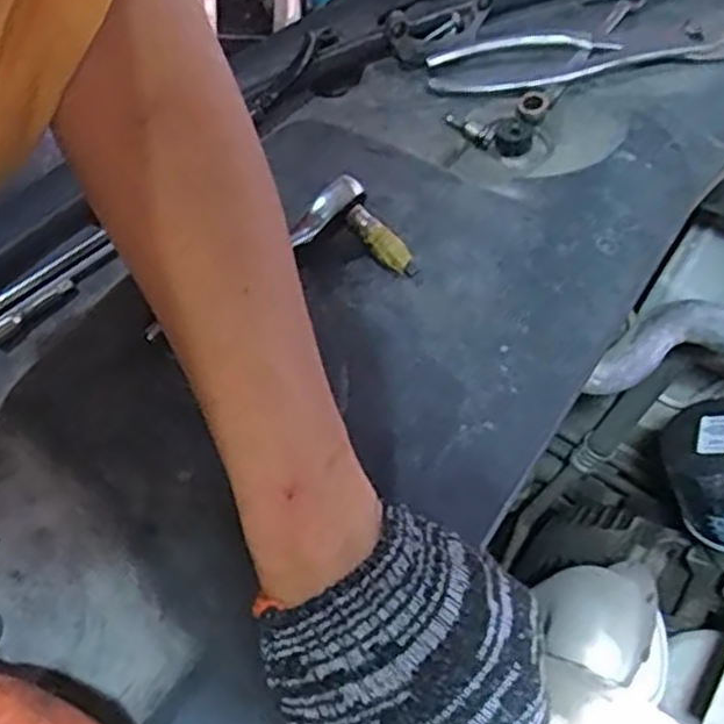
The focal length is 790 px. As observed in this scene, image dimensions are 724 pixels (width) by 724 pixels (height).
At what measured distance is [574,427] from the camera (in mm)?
803

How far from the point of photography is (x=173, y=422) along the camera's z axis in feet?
1.10

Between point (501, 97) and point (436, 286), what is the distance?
16.1 centimetres

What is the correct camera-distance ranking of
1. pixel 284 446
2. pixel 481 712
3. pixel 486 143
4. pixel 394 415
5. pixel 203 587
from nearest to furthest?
pixel 481 712 → pixel 284 446 → pixel 203 587 → pixel 394 415 → pixel 486 143

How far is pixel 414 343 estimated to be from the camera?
36.7 centimetres

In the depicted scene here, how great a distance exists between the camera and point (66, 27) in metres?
0.24

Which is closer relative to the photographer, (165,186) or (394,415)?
(165,186)

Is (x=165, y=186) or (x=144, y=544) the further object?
(x=144, y=544)

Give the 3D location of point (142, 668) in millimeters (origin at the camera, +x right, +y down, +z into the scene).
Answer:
(-88, 122, 304)

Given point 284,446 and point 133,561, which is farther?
point 133,561

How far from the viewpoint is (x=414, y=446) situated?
0.34 m

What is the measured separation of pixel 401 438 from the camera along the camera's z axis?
34.2 cm

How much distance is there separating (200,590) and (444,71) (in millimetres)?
354

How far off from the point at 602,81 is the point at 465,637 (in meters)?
0.35

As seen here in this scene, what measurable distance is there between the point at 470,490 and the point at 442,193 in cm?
16.3

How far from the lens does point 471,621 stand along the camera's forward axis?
26.1 centimetres

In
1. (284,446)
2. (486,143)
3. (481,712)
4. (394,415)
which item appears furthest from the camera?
(486,143)

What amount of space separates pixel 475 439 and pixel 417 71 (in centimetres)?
26.6

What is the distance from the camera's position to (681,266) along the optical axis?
2.407ft

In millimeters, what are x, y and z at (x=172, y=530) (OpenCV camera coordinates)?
(-77, 69, 312)

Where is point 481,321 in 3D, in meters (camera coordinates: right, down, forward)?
(0.054, -0.019, 0.372)

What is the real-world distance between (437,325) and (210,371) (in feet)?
0.45

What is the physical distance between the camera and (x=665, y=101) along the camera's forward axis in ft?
1.49
